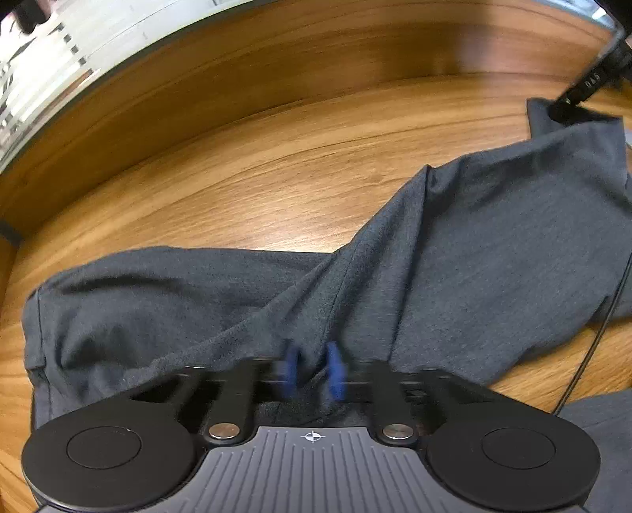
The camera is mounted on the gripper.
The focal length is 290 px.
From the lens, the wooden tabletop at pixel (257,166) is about 27.2 cm away.
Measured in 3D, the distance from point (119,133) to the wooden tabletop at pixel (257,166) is 19.7 cm.
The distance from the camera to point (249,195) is 25.5 cm.
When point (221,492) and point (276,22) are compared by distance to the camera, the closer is point (221,492).
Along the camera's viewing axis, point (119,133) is 27.5 cm out.
